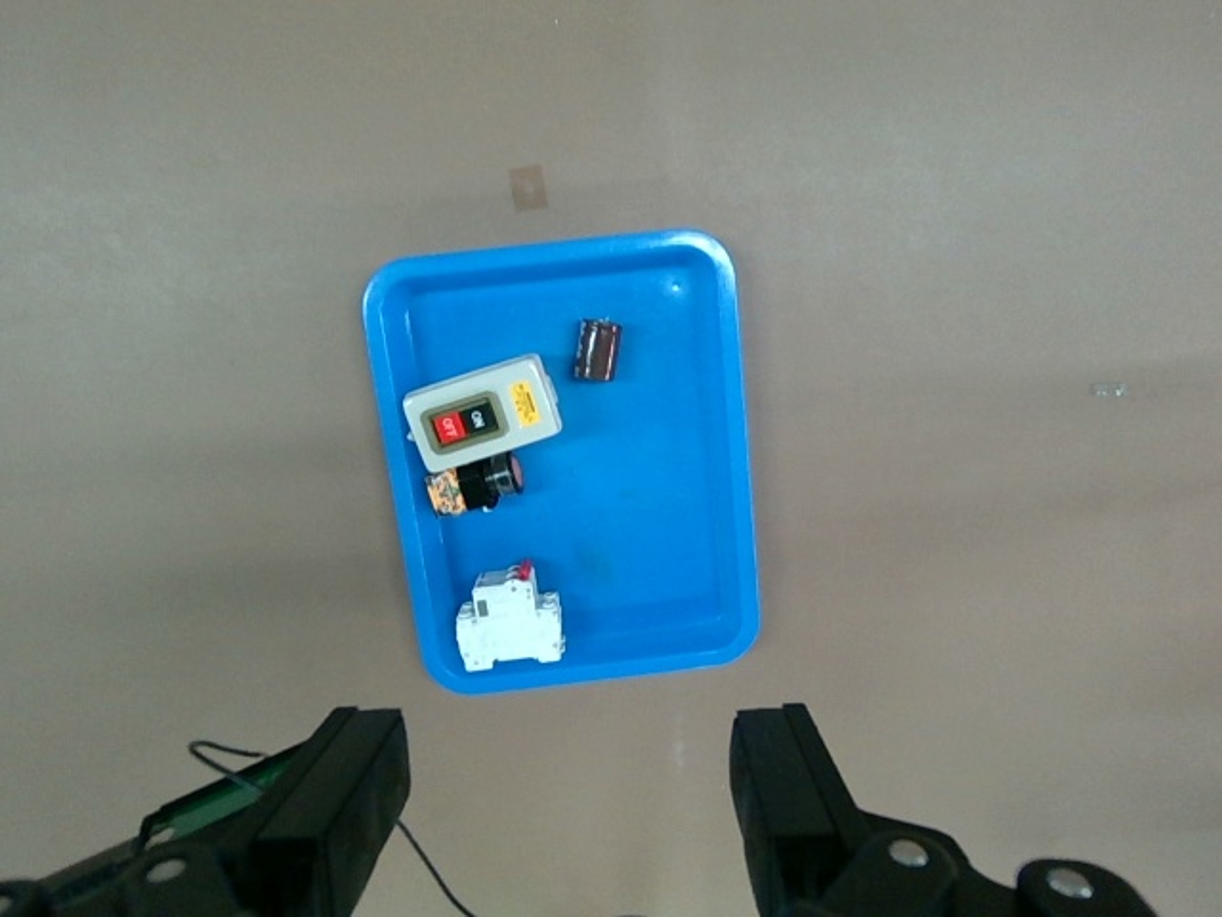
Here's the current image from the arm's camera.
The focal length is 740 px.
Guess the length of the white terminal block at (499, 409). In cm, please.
10.3cm
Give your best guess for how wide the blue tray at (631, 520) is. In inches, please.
10.3in
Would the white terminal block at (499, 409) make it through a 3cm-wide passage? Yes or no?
no
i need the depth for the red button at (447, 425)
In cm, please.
50.8cm
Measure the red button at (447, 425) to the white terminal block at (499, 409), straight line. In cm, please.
3.7cm
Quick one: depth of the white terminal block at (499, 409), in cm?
51.0cm
